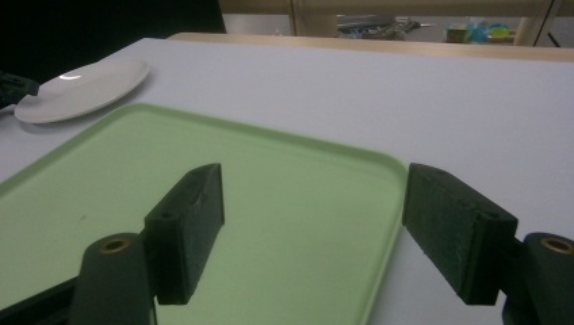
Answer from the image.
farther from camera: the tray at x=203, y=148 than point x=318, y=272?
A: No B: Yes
B
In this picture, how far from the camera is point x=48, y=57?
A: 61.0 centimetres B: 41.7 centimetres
A
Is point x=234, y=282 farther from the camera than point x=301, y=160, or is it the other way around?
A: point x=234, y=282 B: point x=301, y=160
B
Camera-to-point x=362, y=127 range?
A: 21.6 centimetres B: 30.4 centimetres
B
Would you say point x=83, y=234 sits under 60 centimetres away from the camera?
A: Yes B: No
A
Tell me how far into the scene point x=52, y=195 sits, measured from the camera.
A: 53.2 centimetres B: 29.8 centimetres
B
